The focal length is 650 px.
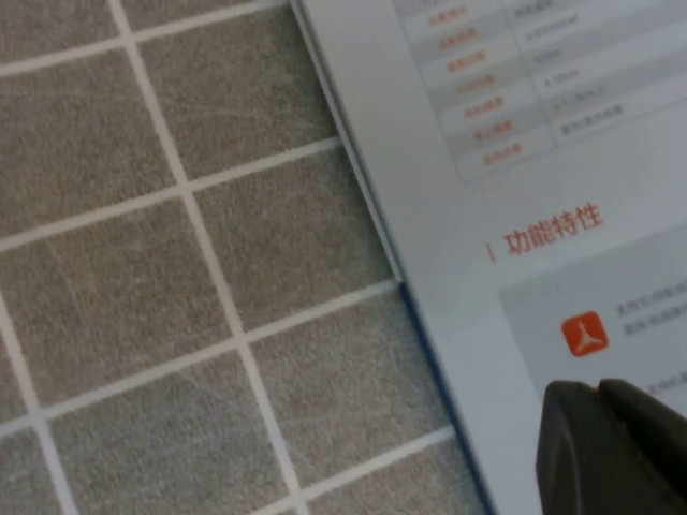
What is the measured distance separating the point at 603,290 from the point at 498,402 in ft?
0.17

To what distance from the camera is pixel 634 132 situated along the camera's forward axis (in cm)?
21.7

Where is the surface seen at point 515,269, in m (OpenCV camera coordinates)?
(0.056, 0.001, 0.205)

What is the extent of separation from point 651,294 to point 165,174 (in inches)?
6.11

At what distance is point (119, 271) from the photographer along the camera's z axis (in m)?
0.19

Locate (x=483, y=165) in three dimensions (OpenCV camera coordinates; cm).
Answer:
(4.6, -3.2, 20.6)

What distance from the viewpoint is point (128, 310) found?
186mm

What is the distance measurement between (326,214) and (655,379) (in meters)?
0.12

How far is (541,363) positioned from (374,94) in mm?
98

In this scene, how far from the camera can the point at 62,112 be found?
0.18m

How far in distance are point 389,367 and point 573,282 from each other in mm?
65

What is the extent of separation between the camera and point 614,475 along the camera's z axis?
8.0 cm

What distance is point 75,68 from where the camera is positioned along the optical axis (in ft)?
0.61

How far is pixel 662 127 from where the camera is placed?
219mm

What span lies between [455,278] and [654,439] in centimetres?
11.3

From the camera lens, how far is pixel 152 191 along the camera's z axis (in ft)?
0.61

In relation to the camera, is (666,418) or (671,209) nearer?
(666,418)

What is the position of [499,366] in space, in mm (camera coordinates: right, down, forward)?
(48, 30, 196)

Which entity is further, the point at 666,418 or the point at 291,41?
the point at 291,41

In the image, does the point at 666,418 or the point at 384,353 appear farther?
the point at 384,353

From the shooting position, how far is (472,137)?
20.7 centimetres
